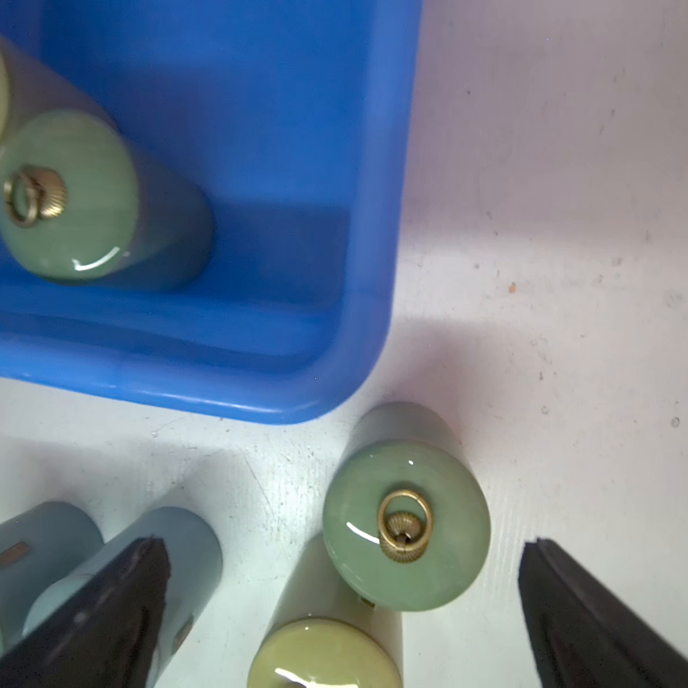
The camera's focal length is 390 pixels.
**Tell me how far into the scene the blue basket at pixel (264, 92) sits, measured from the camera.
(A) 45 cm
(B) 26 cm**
B

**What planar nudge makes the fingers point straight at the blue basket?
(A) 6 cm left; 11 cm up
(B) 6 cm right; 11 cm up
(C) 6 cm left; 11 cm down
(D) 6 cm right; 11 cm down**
A

